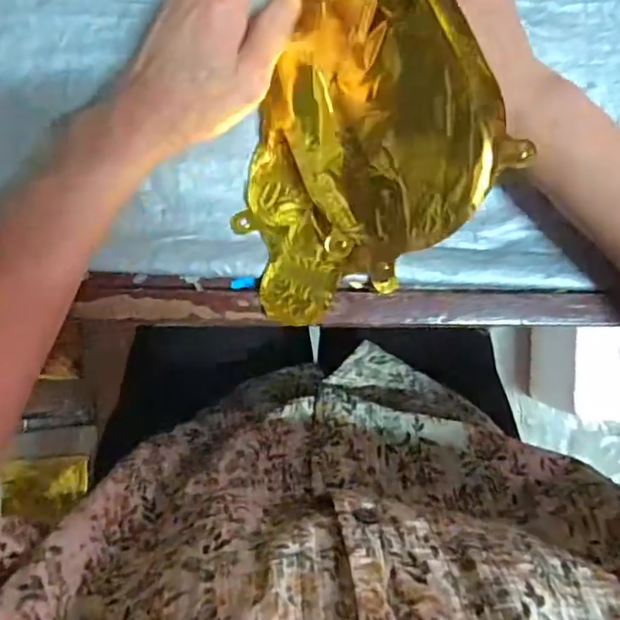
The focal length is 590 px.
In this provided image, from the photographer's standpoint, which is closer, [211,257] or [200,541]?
[200,541]

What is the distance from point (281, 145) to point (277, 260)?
0.241ft

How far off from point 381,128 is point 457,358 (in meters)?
0.29

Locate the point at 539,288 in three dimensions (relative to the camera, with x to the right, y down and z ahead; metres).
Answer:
(0.139, -0.015, 0.366)

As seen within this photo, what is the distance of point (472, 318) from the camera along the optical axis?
36.5 centimetres

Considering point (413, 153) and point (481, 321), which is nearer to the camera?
point (413, 153)

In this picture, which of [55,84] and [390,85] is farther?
[55,84]

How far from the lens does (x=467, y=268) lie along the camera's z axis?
365mm

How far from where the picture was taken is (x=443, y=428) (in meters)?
0.42

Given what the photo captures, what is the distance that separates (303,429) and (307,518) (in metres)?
0.12

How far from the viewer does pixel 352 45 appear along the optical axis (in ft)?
1.10

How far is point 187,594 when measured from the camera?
24.6 centimetres

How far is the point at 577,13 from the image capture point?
375 mm

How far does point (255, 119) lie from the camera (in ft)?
1.19

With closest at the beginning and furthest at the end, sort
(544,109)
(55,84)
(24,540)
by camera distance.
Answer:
(24,540) < (544,109) < (55,84)

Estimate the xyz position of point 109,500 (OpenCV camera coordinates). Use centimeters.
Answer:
(-10.8, 10.0, 32.5)

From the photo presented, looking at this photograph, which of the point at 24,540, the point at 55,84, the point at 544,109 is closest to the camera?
the point at 24,540

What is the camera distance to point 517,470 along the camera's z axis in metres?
0.41

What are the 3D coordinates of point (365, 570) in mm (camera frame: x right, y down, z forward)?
(23, 107, 263)

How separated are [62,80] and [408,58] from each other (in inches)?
8.57

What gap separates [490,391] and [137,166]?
15.26 inches

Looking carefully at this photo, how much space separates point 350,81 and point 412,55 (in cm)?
4.1

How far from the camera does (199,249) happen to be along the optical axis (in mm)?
359
